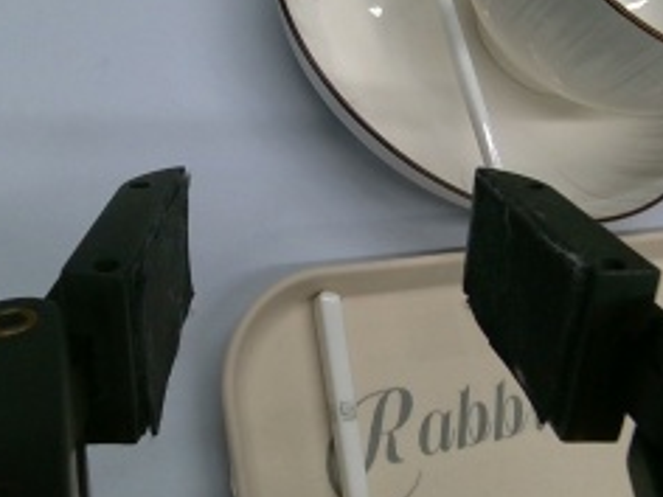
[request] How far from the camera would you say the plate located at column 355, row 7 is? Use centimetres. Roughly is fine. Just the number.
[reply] 23
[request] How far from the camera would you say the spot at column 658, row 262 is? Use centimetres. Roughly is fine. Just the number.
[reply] 24
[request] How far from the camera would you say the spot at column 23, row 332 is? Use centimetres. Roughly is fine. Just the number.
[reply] 7
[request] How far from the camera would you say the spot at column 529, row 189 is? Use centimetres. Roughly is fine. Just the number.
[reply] 10
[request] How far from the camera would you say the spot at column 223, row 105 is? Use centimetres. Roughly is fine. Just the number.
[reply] 20
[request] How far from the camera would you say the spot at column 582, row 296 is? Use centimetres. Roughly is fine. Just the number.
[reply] 8
